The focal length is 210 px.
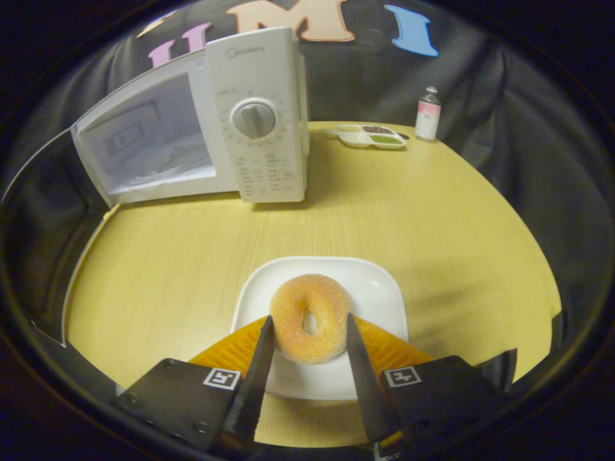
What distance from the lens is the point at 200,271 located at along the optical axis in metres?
0.21

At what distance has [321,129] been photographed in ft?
1.69

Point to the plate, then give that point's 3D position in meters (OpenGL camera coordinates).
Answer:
(375,288), at (0.065, -0.063, -0.182)

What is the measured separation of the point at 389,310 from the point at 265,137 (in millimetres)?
228

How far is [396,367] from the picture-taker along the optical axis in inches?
2.78

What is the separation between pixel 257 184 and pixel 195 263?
0.439 ft

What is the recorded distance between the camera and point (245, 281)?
0.663 feet

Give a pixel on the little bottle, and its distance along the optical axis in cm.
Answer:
[428,114], 39.7 cm

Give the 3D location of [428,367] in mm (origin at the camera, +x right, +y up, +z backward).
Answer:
(53, -68, -58)

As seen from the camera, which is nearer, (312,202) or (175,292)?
(175,292)

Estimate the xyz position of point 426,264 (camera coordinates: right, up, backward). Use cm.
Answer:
(13.6, -4.4, -20.3)

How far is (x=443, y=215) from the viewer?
0.848ft

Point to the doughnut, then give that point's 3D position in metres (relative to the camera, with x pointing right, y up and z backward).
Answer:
(311, 316), at (0.003, -0.078, -0.152)

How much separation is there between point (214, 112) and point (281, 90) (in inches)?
3.38

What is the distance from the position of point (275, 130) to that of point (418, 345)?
275mm

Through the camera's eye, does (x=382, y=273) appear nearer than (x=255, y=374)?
No

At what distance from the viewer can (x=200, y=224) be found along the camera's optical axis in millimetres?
269

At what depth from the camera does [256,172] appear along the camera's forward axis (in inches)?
8.93

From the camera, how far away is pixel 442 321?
0.502 ft
